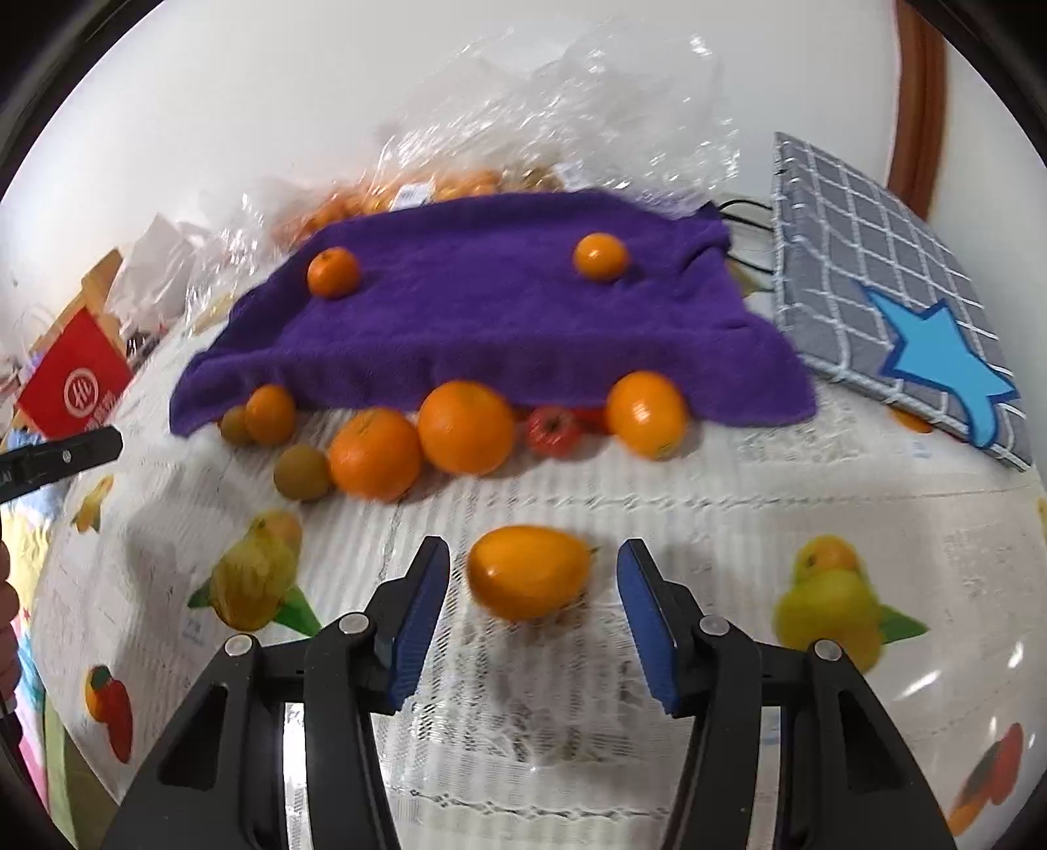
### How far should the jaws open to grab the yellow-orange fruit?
40 mm.

